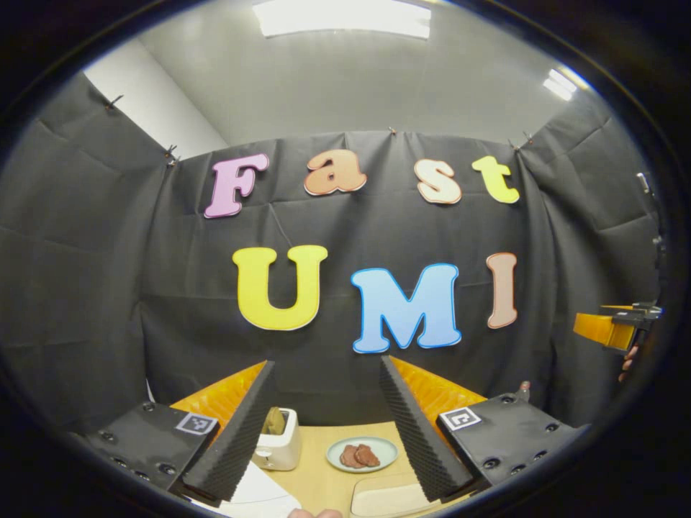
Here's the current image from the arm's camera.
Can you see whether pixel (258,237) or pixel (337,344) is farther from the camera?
Pixel (258,237).
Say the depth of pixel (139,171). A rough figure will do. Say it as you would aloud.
Seventy-three centimetres.
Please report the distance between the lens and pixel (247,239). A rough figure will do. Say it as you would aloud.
Eighty-five centimetres.
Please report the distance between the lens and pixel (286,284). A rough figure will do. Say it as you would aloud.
Eighty centimetres.
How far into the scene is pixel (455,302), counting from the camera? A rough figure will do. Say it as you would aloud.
Sixty-nine centimetres.
